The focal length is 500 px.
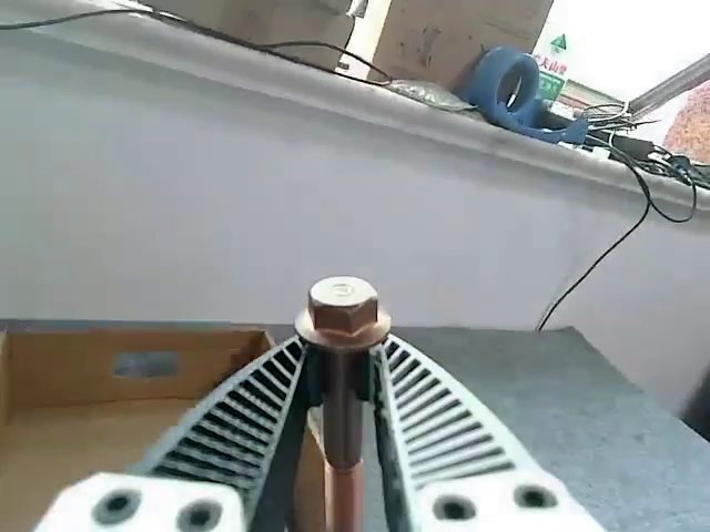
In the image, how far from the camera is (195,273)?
49.3cm

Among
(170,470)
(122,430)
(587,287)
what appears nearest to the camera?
(170,470)

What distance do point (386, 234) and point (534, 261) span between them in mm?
247

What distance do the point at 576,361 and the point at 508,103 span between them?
398 millimetres

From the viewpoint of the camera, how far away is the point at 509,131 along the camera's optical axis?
54.0 cm

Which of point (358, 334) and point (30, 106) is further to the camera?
point (30, 106)

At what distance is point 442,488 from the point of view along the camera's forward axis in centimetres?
7.2

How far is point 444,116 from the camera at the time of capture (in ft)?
1.636

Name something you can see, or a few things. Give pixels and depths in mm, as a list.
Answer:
- copper bolt (343, 378): 112 mm

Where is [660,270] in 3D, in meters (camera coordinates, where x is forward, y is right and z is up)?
(0.817, 0.507, -0.017)

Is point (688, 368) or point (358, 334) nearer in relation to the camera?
point (358, 334)

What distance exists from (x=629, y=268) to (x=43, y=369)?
77.8cm

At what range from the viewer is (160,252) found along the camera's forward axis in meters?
0.465

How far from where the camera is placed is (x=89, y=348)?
1.158ft

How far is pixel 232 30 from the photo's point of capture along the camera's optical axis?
389mm

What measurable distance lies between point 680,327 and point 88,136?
3.282 ft

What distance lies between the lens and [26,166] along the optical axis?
38.1 cm

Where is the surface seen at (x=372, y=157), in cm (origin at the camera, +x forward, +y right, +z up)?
(51.8, 2.6, 10.6)
